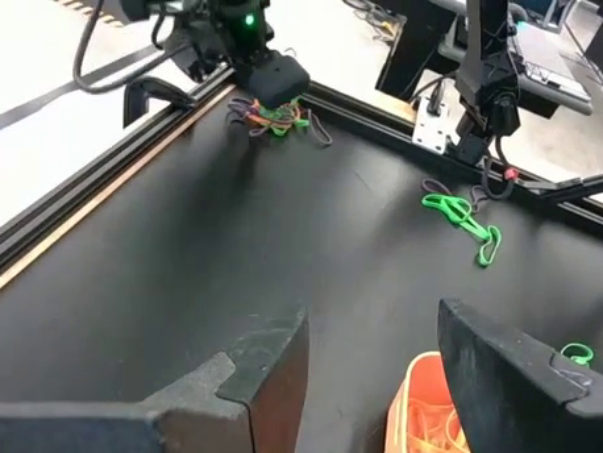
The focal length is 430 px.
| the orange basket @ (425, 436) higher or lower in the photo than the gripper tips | lower |
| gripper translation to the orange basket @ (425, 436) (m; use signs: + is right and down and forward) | (+0.056, +0.191, +0.153) |
